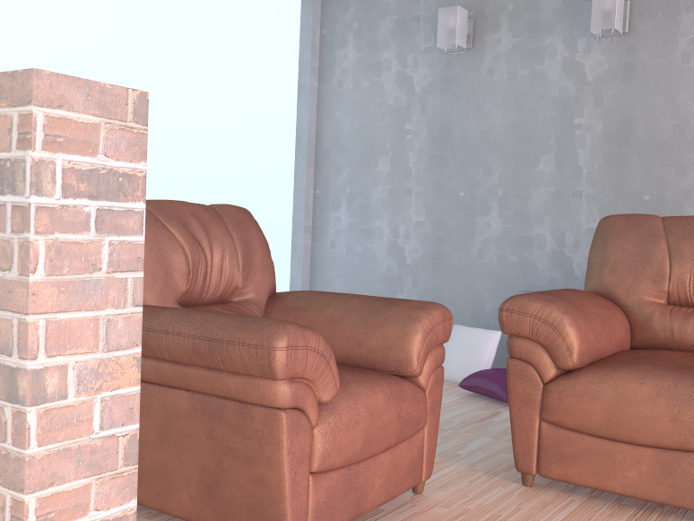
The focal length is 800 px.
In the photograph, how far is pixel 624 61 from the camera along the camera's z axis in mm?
4182

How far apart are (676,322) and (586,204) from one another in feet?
4.68

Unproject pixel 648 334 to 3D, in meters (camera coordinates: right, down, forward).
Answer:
(1.15, 0.28, 3.03)

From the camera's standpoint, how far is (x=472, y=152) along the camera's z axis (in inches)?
184

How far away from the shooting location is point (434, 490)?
8.63ft

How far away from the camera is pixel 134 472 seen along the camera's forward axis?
123 centimetres

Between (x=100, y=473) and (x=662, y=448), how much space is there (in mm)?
1863

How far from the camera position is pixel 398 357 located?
245cm

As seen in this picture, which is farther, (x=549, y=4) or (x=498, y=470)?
(x=549, y=4)

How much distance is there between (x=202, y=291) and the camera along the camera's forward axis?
2.59 m

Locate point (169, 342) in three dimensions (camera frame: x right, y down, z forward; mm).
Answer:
(-456, 211, 2029)

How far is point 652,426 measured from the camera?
95.7 inches

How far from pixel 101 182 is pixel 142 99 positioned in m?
0.15

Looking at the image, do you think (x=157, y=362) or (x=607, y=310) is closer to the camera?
(x=157, y=362)

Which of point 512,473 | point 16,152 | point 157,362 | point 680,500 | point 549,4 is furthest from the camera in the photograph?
point 549,4

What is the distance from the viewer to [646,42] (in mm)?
4120

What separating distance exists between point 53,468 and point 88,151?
1.47 ft

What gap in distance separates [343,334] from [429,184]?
2.42m

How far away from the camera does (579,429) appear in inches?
101

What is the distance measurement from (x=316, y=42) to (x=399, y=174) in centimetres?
108

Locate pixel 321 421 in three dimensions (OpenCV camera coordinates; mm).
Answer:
(-65, 411, 2030)

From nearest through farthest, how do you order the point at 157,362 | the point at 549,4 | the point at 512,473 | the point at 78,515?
the point at 78,515, the point at 157,362, the point at 512,473, the point at 549,4

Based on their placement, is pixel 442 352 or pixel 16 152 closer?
pixel 16 152
